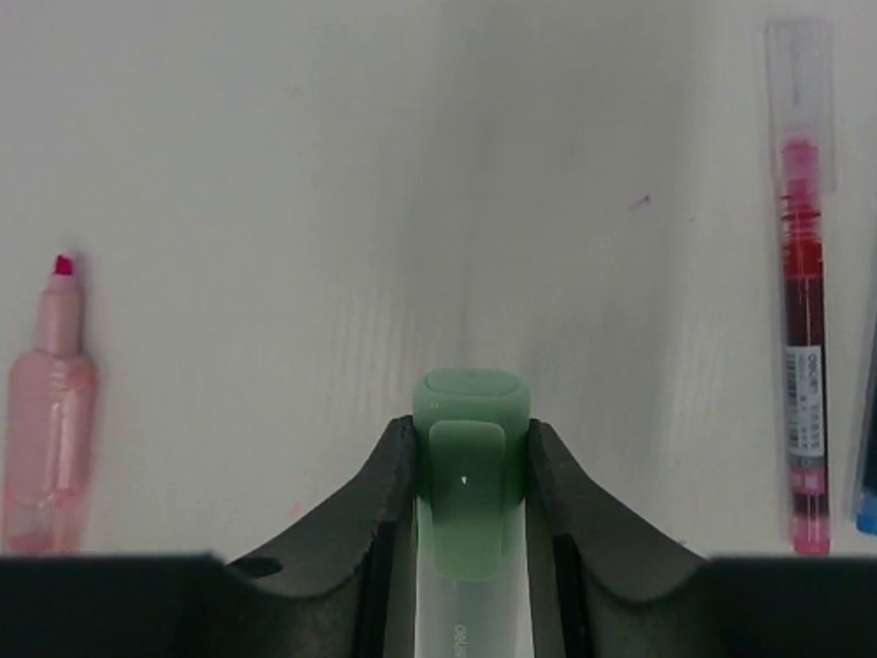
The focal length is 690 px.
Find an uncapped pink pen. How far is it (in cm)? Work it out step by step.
Pixel: (50, 428)
Edges: (7, 401), (96, 406)
Span in the image = sqrt((96 - 7)^2 + (406 - 401)^2) = 89 px
Real span: about 2.8 cm
Distance = focal length * real span / span in the image = 690 * 2.8 / 89 = 21.7 cm
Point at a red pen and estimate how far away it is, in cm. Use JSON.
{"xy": [802, 322], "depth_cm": 18.0}
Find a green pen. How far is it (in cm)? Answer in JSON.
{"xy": [471, 621], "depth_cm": 16.1}
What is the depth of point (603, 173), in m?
0.190
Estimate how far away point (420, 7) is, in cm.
19.2
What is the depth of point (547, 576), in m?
0.093
